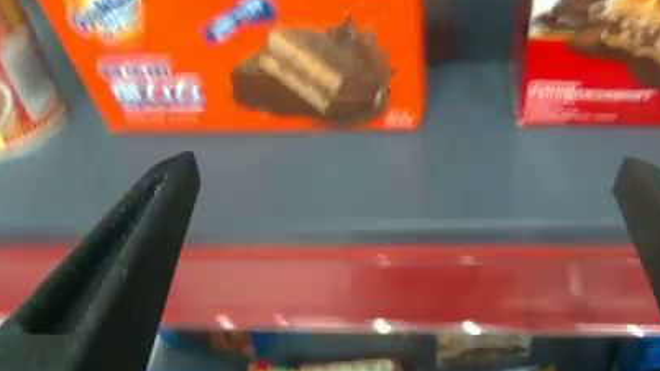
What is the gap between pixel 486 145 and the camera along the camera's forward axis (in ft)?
0.829

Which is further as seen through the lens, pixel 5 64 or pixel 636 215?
pixel 5 64

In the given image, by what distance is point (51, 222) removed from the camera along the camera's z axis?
25.5 cm

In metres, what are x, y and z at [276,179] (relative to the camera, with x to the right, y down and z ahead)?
(-0.025, -0.002, 0.255)

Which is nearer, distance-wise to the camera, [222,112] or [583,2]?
[583,2]

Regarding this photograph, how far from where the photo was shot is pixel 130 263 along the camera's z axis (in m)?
0.092

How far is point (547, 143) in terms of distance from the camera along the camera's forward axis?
0.246 meters

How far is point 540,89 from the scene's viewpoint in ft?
0.785

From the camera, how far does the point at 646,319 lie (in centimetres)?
19.8

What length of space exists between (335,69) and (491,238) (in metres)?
0.104

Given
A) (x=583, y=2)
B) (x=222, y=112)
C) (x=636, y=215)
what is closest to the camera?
(x=636, y=215)

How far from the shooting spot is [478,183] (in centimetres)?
23.5

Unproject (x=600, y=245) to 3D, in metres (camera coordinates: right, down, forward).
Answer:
(0.108, 0.024, 0.208)

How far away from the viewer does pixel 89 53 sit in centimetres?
26.6

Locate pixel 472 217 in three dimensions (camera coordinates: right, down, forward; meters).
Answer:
(0.059, 0.013, 0.222)

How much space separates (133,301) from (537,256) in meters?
0.165

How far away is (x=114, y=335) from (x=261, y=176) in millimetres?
176

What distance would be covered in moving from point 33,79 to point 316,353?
43.7 cm

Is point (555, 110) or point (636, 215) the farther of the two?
point (555, 110)

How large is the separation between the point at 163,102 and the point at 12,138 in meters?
0.088

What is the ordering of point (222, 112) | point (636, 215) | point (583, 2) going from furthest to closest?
1. point (222, 112)
2. point (583, 2)
3. point (636, 215)

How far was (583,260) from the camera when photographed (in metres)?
0.204
